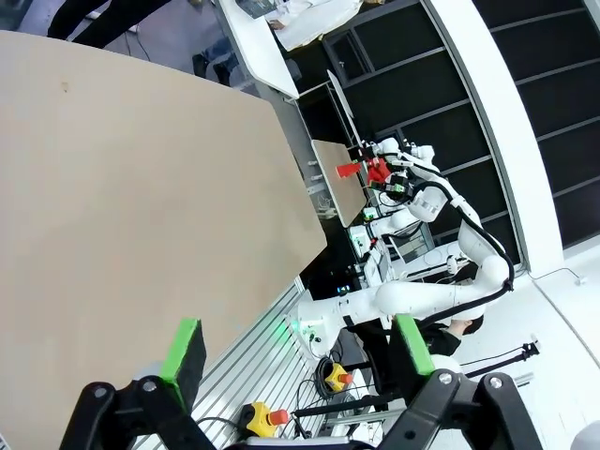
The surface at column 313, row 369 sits 112.7 cm from the camera.
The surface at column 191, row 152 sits 66.4 cm from the camera.
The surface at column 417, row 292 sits 94.6 cm from the camera.
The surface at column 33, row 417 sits 23.1 cm from the camera.
